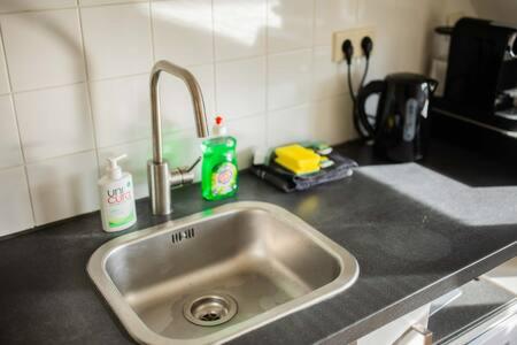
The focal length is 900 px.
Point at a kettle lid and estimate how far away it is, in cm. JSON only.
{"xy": [411, 79], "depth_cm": 218.2}
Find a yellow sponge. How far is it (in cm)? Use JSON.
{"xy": [298, 159], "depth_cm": 213.4}
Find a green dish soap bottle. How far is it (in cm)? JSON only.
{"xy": [220, 165], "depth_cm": 204.8}
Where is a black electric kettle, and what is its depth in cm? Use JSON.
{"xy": [398, 115], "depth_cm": 220.7}
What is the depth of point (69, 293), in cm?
176.4
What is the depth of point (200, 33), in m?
2.019
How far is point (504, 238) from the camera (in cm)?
191.1
